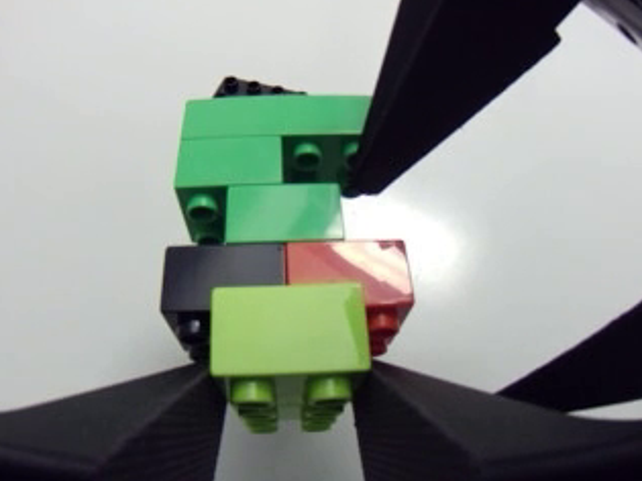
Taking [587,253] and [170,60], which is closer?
[587,253]

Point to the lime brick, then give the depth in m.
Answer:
(292, 335), 0.090 m

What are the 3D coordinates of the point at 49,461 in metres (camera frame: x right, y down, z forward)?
(-0.025, 0.021, 0.034)

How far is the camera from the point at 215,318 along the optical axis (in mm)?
91

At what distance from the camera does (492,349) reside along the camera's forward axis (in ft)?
0.76

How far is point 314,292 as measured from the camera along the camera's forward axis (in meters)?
0.10

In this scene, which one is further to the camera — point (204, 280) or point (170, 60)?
point (170, 60)

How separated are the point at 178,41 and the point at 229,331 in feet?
1.03

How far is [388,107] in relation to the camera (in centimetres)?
11.7

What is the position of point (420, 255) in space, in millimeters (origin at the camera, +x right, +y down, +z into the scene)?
(56, 8, 255)

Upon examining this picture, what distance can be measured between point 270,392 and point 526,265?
8.39 inches

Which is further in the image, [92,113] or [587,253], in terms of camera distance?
[92,113]

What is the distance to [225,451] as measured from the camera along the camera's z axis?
0.20m

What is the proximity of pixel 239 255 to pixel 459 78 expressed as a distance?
0.249 feet

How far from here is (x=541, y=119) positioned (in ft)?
1.02

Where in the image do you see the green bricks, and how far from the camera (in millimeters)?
[268, 145], 136 millimeters

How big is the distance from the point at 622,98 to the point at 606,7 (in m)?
0.33

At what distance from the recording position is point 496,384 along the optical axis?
222 millimetres

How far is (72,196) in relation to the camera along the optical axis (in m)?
0.26
